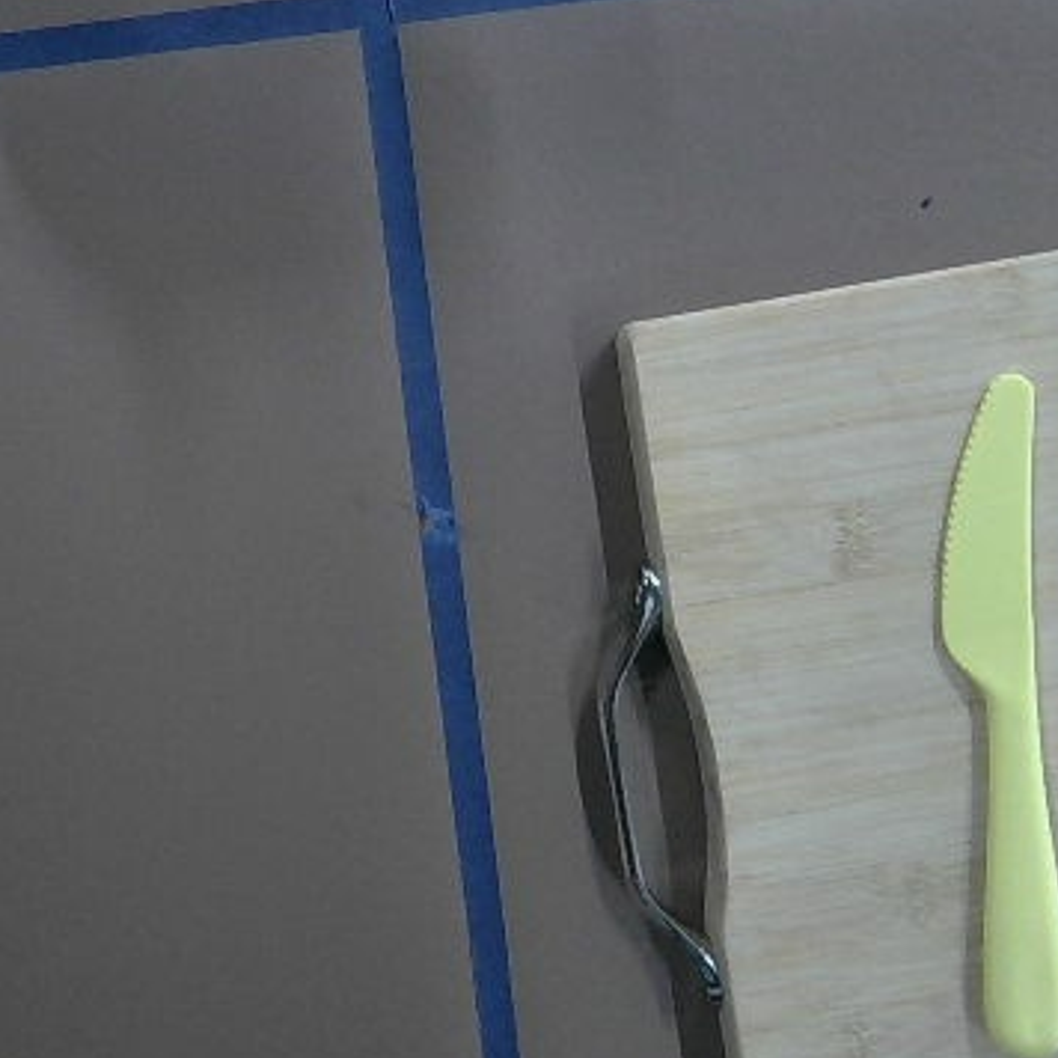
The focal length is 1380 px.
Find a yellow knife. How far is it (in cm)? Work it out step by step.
Position in the image: (1005, 714)
Edge pixels: (980, 407), (1024, 1056)
Size in the image = √((1024 - 980)² + (1056 - 407)²) = 650 px
Real size ≈ 16.9 cm
Distance from the camera = focal length × real size / size in the image = 1380 × 16.9 / 650 = 35.9 cm
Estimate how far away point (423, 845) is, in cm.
36.9
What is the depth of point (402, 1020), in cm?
37.1
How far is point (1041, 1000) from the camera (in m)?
0.358
